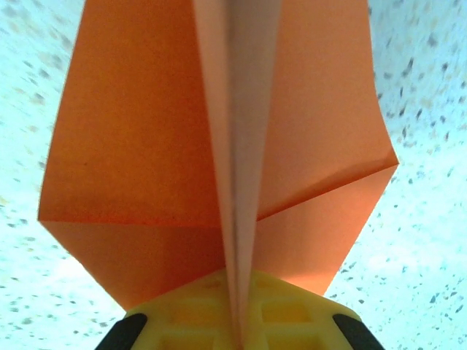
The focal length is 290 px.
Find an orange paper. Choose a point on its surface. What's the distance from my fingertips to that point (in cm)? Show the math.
Where the fingertips would meet: at (238, 283), depth ≈ 9.3 cm
Orange paper: at (141, 87), depth ≈ 8.1 cm
Ahead = object depth - fingertip depth = 8.1 - 9.3 = -1.2 cm
Right of the fingertips ≈ -2.8 cm
Down from the fingertips ≈ -6.0 cm
Total distance = √(ahead² + right² + down²) = √((-1.2)² + (-2.8)² + (-6.0)²) = 6.7 cm
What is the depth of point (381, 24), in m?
0.087
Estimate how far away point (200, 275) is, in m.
0.092
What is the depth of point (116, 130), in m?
0.082
